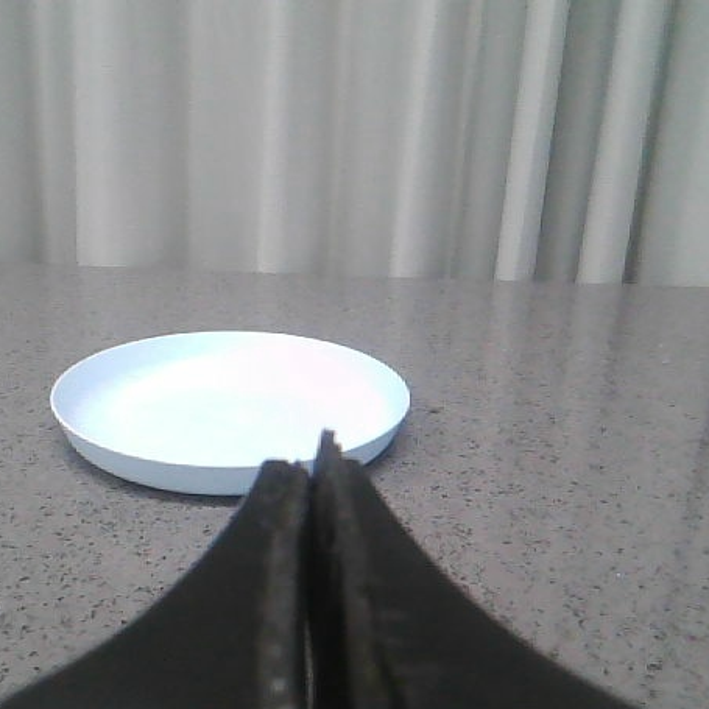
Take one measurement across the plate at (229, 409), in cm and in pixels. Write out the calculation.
Real size ≈ 17.1 cm
Opposite edges: (53, 413), (407, 413)
Size in pixels = 407 - 53 = 354 px
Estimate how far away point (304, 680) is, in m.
0.068
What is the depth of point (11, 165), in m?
0.723
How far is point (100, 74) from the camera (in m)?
0.682
